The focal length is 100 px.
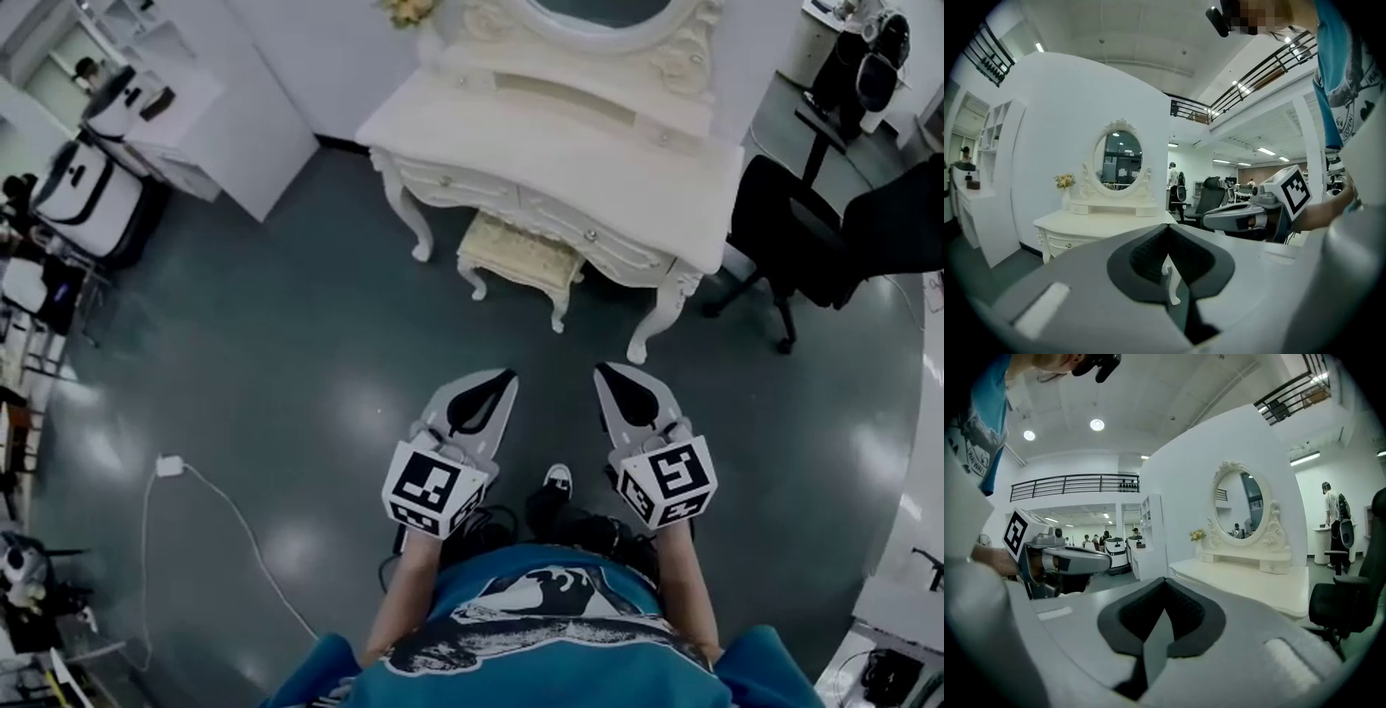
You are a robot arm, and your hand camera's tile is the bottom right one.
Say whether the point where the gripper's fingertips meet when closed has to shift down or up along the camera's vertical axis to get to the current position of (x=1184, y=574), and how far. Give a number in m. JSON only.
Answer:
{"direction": "down", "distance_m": 0.285}

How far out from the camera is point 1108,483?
3648mm

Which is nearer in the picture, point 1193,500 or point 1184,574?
point 1184,574

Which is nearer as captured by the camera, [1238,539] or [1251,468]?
[1251,468]

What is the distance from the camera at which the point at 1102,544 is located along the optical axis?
3.067 metres

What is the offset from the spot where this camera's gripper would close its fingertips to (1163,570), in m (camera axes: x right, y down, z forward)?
(-0.023, 0.804, 1.924)

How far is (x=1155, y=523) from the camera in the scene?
2062 millimetres

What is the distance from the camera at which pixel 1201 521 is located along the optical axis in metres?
1.107

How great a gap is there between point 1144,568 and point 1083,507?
3771 mm

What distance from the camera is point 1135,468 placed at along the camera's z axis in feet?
14.360

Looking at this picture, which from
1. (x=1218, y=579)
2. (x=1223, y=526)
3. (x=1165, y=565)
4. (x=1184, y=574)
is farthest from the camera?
(x=1165, y=565)

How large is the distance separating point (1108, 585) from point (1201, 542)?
225.6 cm

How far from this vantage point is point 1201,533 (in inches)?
41.90

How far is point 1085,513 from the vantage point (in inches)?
174.76

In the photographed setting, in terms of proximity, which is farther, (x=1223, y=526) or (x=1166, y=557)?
(x=1166, y=557)

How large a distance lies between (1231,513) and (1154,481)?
6.765ft

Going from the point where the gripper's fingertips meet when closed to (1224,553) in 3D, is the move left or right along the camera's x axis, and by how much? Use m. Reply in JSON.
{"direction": "right", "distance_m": 0.478}

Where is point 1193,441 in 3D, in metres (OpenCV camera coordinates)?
(0.353, -1.079, 1.069)

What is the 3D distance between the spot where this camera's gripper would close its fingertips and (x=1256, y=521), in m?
0.820

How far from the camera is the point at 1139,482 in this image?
12.693 ft

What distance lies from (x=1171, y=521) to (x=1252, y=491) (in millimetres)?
1279

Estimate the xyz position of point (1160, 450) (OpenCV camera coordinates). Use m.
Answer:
(-0.091, -1.646, 1.959)

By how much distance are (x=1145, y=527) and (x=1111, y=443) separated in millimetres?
4210

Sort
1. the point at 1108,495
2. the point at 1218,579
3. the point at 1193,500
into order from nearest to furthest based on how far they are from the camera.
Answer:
1. the point at 1218,579
2. the point at 1193,500
3. the point at 1108,495

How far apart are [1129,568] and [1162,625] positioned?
7.249 ft

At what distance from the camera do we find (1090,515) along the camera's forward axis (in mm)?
4555

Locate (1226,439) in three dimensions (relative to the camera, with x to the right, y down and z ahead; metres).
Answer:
(0.538, -0.768, 0.678)
